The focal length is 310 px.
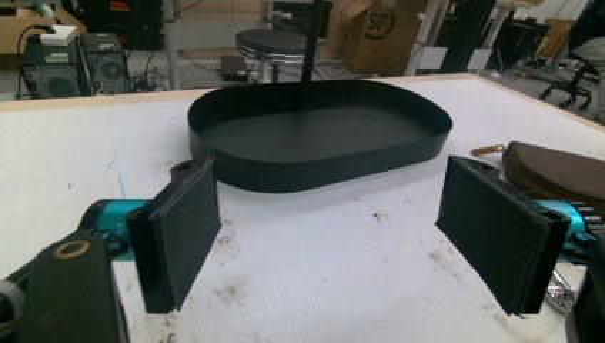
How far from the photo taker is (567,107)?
8.831 feet

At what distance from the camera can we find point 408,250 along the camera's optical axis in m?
0.221

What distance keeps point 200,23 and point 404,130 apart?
1617 millimetres

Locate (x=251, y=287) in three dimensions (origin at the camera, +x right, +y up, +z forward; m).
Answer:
(-0.030, -0.068, 0.180)

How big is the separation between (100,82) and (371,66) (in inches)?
78.73

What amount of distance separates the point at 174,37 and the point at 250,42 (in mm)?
710

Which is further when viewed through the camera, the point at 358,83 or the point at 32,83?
the point at 32,83

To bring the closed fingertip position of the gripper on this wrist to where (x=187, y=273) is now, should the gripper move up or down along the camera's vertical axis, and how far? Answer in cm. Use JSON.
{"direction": "down", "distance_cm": 1.9}

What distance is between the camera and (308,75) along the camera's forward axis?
36.1 cm

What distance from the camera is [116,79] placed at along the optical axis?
1383 millimetres

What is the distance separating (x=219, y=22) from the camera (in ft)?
5.591

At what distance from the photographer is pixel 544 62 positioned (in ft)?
12.018

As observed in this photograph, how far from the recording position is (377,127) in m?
0.374

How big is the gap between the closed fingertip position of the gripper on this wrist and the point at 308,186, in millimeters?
145

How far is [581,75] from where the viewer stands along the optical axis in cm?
275.4

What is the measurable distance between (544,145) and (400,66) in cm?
243.9

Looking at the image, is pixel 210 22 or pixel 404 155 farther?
pixel 210 22

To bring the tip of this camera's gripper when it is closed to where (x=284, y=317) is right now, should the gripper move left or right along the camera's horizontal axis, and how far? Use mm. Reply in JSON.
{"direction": "left", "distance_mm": 19}

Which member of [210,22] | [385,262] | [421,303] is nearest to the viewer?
[421,303]

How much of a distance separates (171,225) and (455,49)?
59.80 inches

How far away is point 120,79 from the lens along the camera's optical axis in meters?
1.393

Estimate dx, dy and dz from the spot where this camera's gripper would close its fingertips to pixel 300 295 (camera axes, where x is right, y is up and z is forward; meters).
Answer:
(-0.011, -0.065, 0.067)

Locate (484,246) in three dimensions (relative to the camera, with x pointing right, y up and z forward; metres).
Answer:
(0.048, -0.020, 0.082)

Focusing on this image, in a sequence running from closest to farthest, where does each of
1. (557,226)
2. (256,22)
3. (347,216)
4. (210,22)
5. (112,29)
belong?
(557,226)
(347,216)
(210,22)
(256,22)
(112,29)

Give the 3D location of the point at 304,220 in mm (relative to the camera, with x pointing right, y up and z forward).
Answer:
(1, -37, 231)

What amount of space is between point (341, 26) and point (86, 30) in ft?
6.252
